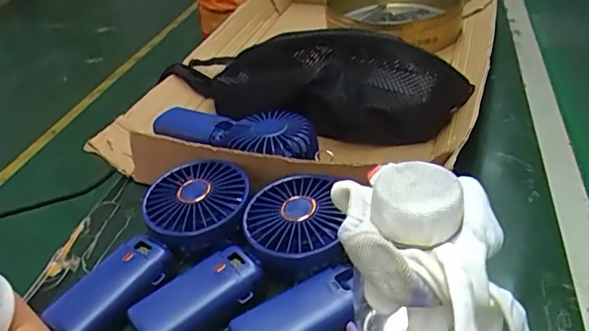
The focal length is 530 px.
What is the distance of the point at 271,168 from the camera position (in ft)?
1.47

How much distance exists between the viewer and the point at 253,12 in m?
0.79

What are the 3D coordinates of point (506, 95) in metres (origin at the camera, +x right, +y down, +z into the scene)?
(0.241, -0.080, 0.608)

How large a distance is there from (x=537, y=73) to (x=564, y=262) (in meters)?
0.34

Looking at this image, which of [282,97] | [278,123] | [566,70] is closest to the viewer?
[278,123]

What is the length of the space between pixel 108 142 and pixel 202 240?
182 millimetres

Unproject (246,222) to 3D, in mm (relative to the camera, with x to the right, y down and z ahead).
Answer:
(-37, 44, 407)

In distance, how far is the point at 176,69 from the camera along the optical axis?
632 mm

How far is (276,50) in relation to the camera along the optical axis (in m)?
0.52

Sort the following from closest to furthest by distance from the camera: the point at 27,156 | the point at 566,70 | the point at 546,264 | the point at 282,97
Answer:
the point at 546,264 → the point at 282,97 → the point at 566,70 → the point at 27,156

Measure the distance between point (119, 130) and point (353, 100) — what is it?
0.23 metres

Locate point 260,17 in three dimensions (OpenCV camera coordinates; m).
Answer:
(-0.050, -0.218, 0.786)

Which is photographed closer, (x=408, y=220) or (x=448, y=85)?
(x=408, y=220)

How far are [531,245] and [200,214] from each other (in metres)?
0.26

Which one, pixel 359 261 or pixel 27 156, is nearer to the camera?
pixel 359 261

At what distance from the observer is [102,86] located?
197.4 cm

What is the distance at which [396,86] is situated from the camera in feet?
1.69

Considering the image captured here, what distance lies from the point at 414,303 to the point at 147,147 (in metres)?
0.32

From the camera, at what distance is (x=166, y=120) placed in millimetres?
546

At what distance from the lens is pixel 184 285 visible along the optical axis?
37.3 cm

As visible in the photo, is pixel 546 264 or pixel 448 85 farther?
pixel 448 85

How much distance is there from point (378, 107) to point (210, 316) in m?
0.26

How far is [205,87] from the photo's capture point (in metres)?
0.61
